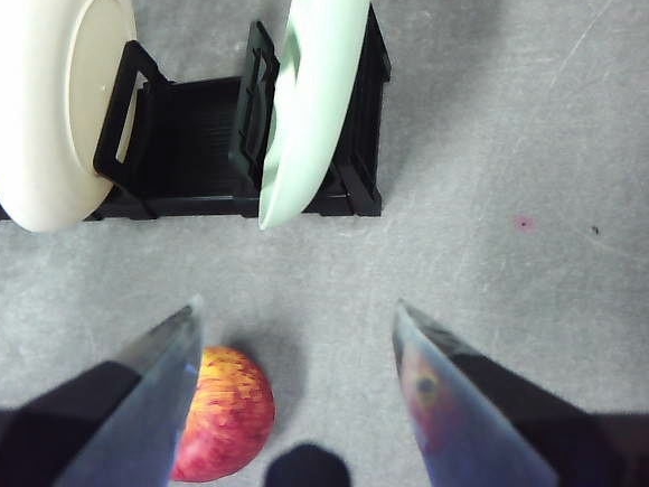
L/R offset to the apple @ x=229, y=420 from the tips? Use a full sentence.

The lateral offset of the apple @ x=229, y=420 from the gripper fingertips is 0.035 metres left.

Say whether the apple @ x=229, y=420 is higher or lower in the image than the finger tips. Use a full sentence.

In the image, the apple @ x=229, y=420 appears lower than the finger tips.

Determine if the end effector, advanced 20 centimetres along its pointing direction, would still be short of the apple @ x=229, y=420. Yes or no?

No.

